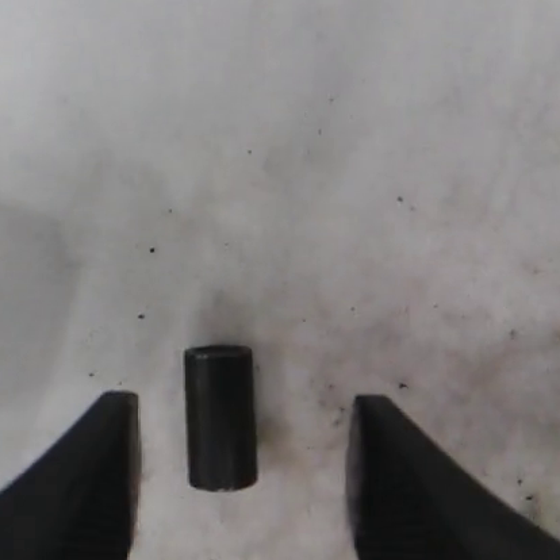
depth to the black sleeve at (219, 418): 0.166 m
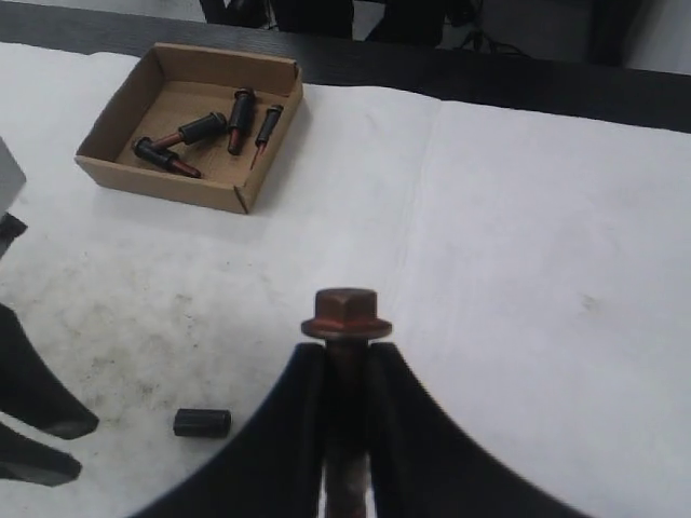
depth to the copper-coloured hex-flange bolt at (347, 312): 0.113 m
